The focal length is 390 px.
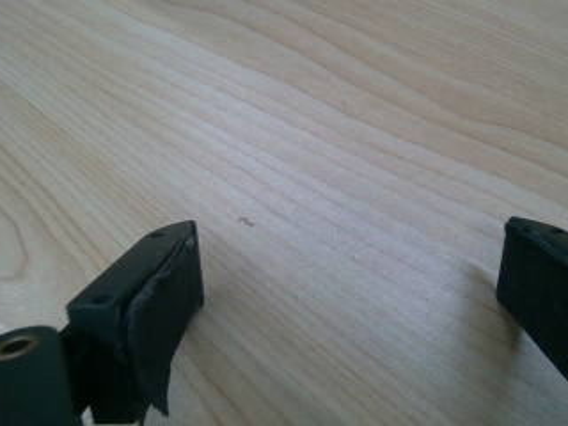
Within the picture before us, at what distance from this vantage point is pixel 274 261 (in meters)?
0.11

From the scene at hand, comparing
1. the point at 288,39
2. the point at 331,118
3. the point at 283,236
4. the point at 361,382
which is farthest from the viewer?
the point at 288,39

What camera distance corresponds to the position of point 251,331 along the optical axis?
0.10 meters

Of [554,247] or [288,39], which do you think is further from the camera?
[288,39]

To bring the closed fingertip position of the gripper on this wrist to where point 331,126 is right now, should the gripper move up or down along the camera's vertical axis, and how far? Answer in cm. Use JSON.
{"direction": "up", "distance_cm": 3.8}

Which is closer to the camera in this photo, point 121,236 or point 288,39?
point 121,236

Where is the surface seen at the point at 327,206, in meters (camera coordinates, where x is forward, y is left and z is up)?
(0.115, -0.013, 0.002)

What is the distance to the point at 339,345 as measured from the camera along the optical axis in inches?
3.77

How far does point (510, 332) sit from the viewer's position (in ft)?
0.31

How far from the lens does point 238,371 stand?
95 mm

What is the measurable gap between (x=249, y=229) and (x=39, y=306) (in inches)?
2.29

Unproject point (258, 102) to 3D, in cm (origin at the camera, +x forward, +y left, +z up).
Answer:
(13.7, 0.9, 3.9)

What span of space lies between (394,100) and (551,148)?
54mm

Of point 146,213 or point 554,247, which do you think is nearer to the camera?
point 554,247

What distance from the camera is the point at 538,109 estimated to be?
0.13 meters

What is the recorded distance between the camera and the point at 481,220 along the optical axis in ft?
0.36

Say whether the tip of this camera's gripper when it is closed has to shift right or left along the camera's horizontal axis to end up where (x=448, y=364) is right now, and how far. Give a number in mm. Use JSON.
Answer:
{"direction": "right", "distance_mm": 21}

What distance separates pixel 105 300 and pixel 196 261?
2.7cm

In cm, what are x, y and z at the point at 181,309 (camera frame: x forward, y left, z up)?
(8.0, 2.0, -2.0)

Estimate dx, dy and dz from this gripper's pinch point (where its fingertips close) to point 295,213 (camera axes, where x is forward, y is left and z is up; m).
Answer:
(0.004, 0.015, 0.008)

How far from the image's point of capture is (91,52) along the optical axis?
15.6 cm

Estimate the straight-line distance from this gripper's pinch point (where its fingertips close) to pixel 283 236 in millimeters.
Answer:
19

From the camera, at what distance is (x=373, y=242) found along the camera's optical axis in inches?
4.27

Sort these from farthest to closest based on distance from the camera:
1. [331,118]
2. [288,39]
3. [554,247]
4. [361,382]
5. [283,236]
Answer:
[288,39] > [331,118] > [283,236] > [361,382] > [554,247]

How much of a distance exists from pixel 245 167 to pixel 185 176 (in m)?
0.02

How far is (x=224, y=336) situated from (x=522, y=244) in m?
0.07

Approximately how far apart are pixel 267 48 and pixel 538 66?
0.10m
